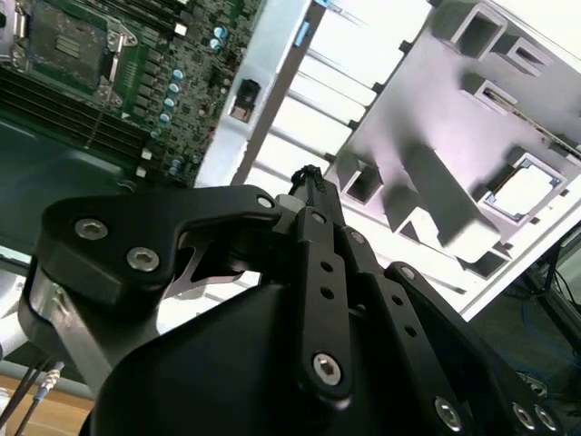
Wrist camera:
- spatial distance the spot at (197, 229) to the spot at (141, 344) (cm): 3
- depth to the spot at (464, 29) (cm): 26
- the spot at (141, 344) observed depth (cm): 7
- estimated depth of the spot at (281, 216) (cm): 12
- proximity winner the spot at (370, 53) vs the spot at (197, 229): spot at (197, 229)
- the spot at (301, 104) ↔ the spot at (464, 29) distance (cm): 14
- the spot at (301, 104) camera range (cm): 34
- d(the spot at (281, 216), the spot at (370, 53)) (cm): 24
